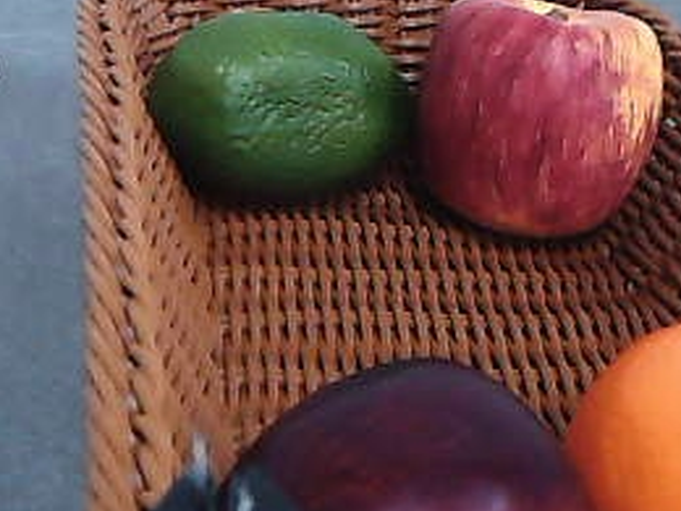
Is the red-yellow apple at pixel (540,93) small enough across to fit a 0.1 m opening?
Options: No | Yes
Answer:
Yes
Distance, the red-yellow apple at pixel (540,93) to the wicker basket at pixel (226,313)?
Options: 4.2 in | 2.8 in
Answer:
4.2 in
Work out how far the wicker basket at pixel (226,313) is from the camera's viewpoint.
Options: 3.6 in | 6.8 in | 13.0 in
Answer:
13.0 in
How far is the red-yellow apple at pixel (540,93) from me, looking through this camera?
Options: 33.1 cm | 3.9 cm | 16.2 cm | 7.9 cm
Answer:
33.1 cm
